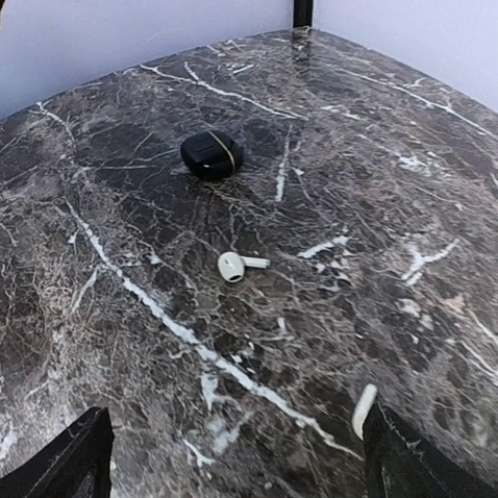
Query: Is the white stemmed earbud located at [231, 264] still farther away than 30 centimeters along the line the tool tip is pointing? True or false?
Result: false
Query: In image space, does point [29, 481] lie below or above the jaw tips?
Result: below
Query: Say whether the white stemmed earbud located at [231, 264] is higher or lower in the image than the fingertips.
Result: higher
